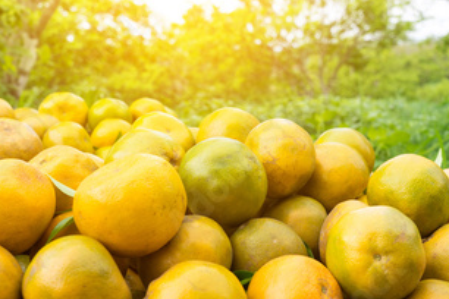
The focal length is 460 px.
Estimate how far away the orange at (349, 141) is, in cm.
49.7
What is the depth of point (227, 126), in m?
0.453
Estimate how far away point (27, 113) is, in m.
0.551
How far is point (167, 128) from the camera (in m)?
0.463
